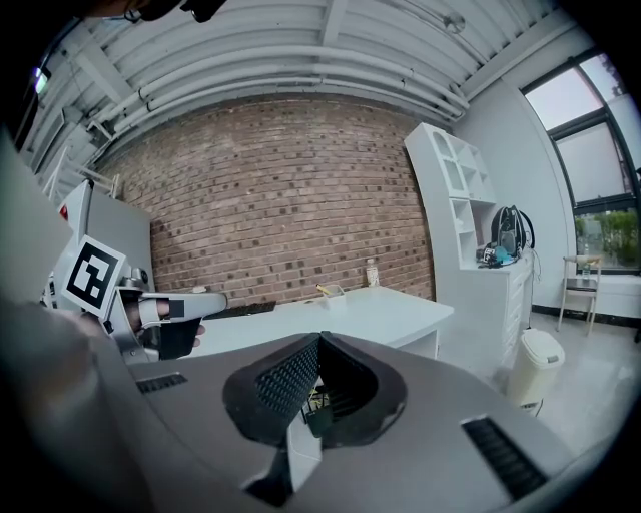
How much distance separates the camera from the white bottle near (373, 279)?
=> approx. 91.9 cm
